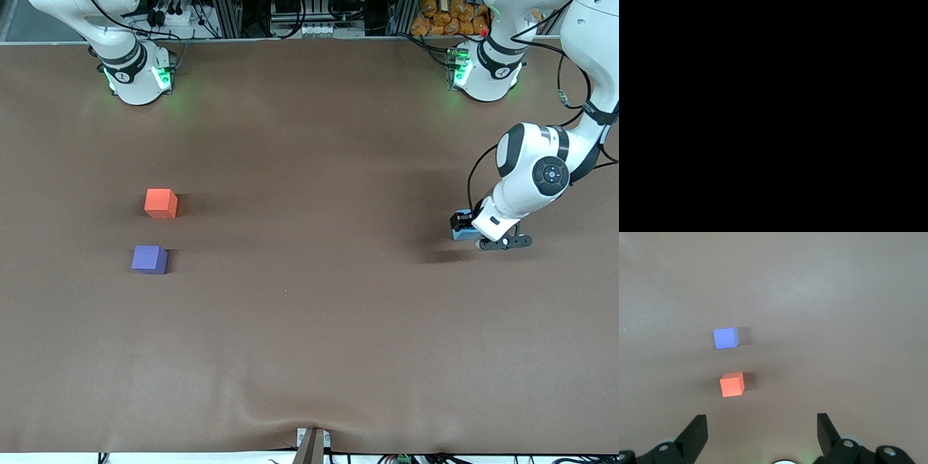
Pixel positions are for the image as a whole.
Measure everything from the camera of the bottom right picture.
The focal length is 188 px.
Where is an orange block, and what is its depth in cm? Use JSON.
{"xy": [732, 384], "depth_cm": 59.7}
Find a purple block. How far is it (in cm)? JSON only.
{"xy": [725, 337], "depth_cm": 56.5}
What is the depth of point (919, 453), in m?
0.701
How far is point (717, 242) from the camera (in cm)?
57.1
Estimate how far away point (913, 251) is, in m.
0.566
